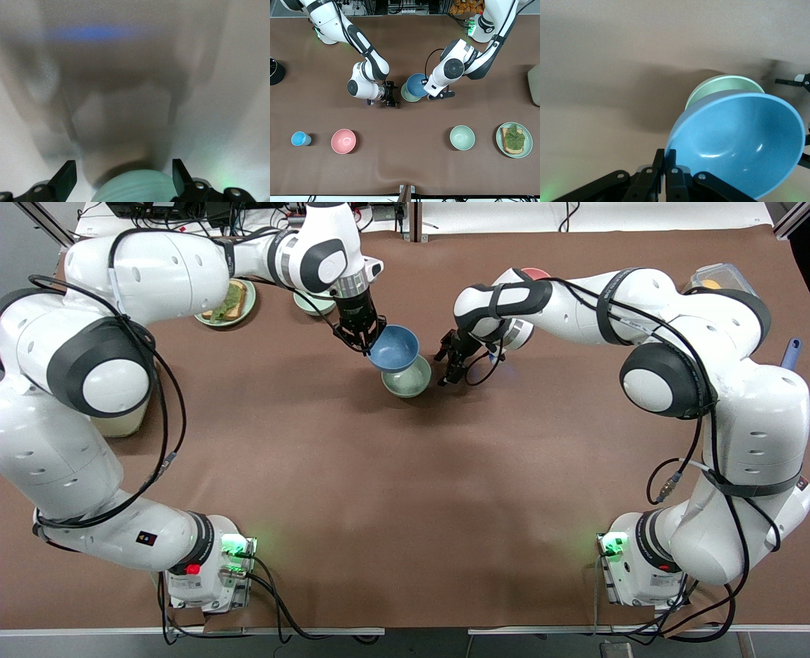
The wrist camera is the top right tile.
1. Distance of the green bowl at pixel (721, 84) from the lens (mm)? Just the number.
252
2. Can you tell how far the surface at (644, 71) is from the camera (mm)? Just the number.
274
3. In this picture, how far from the camera is the surface at (566, 74) (mm)? Just the number.
271
